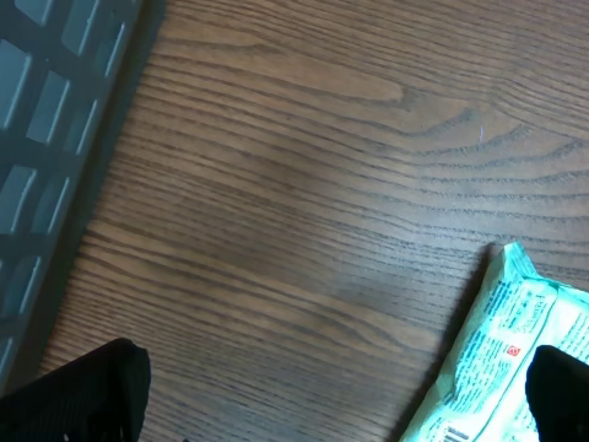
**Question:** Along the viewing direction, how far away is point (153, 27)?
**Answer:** 22.9 cm

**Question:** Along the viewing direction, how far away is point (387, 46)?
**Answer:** 21.8 cm

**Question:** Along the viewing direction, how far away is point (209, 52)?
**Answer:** 22.9 cm

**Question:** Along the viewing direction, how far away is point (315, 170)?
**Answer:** 21.7 cm

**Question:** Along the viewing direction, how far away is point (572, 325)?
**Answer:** 16.9 cm

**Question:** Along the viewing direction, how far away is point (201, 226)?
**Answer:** 22.3 cm

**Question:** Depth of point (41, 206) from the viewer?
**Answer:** 17.2 cm

